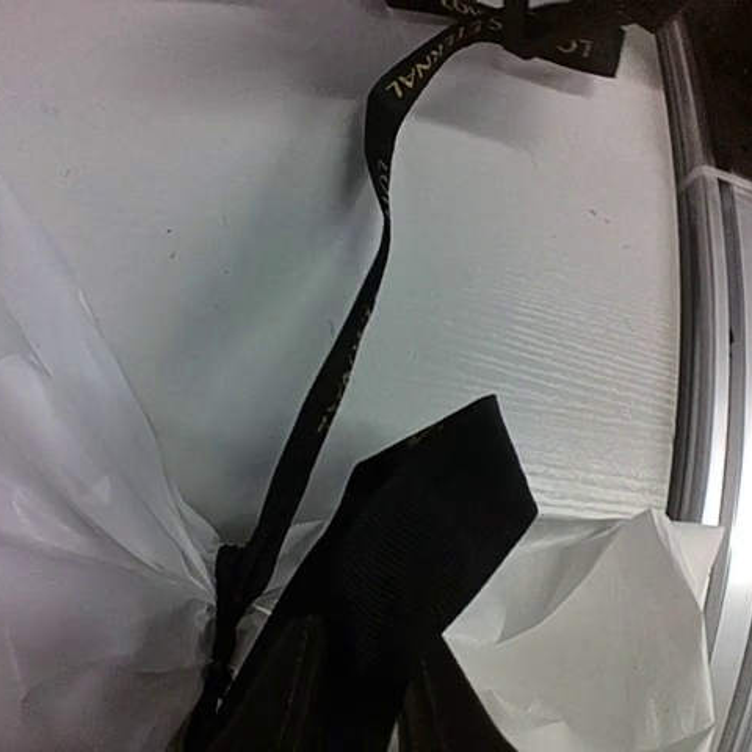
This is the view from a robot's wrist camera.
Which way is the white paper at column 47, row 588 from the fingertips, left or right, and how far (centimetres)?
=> Left by 6.6 centimetres.
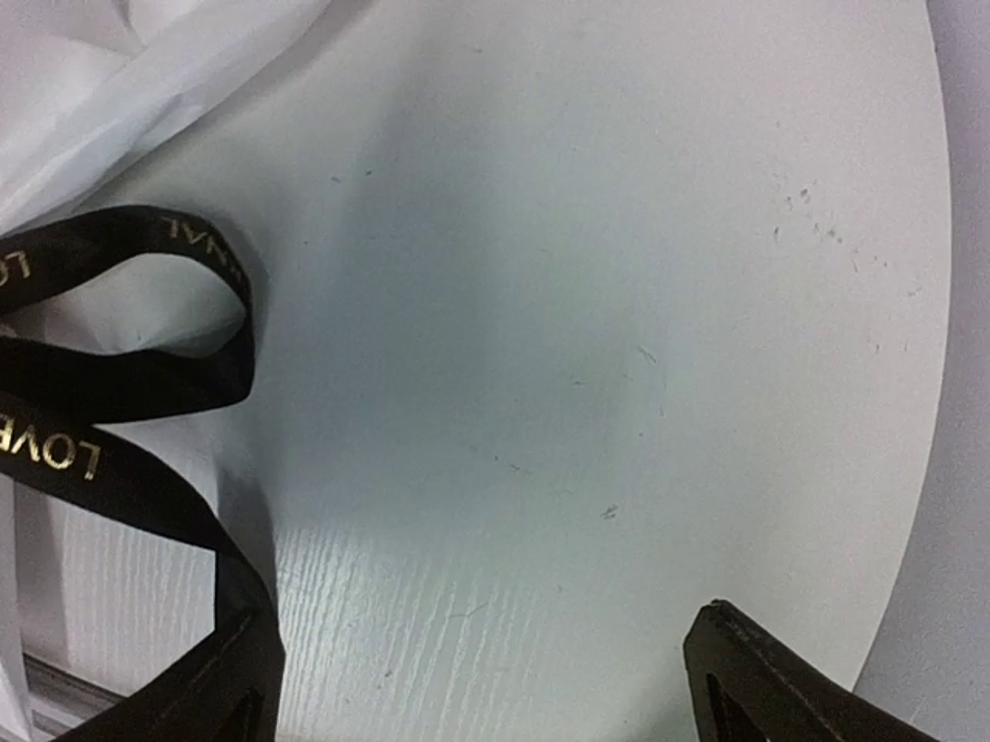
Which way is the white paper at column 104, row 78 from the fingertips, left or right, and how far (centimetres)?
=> Left by 12.2 centimetres.
